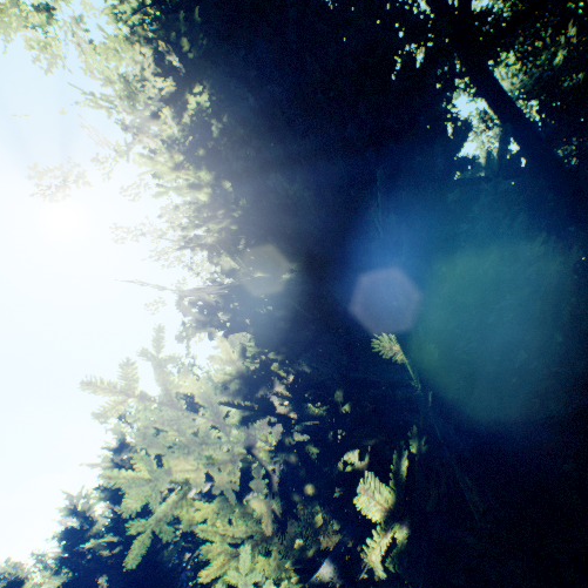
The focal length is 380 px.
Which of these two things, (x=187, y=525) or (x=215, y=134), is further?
(x=215, y=134)

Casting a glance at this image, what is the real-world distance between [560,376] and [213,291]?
5267mm

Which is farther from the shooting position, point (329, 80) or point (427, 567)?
point (329, 80)

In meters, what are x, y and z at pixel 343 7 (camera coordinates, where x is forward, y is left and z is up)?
(6.90, -0.93, 5.41)

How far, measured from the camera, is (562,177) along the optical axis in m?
5.15

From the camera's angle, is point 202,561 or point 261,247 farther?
point 202,561

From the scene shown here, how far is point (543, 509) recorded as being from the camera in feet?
14.3

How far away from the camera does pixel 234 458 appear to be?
521 cm

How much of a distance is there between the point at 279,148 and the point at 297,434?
5117mm

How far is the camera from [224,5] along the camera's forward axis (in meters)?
5.71

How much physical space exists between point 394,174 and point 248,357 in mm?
14105

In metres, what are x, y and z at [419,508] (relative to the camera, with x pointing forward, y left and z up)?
(2.72, -0.91, -1.56)

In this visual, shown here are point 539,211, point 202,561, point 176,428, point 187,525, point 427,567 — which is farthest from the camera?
point 202,561

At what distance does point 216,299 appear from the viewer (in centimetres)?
774

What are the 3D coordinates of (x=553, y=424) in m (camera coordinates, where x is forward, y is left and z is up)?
(3.53, -2.51, -1.26)

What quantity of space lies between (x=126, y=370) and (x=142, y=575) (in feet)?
68.8

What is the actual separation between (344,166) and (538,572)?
217 inches

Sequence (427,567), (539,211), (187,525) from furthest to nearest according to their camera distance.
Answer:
(187,525)
(539,211)
(427,567)

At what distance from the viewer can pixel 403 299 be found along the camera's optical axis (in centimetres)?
473

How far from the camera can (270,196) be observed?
6.12m

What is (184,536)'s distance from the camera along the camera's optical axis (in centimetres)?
3655

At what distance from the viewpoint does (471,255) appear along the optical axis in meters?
5.59

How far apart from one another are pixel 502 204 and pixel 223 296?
17.5 feet
